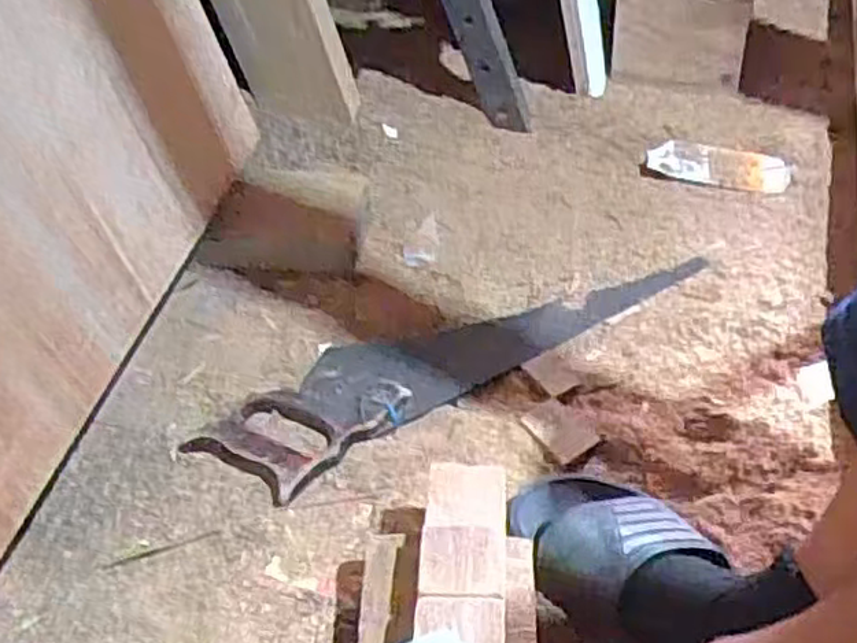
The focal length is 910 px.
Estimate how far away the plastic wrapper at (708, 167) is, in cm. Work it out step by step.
Edge pixels: (644, 157), (791, 180)
True size ≈ 16.3 cm
Apparent size = √((791 - 644)² + (180 - 157)²) = 149 px
Distance from the camera = focal length × true size / apparent size = 910 × 16.3 / 149 = 99.6 cm
